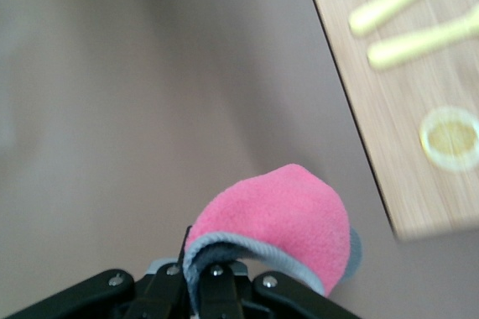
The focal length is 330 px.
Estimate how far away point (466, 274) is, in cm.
33.0
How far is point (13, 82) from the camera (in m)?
0.566
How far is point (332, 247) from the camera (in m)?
0.141
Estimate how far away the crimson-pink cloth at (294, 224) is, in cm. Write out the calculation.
Actual size ≈ 6.5 cm
Edges: (213, 200), (349, 241)
Size in pixels = sqrt((349 - 213)^2 + (241 - 200)^2) = 142 px
Depth = focal length * actual size / size in pixels = 330 * 6.5 / 142 = 15.1 cm
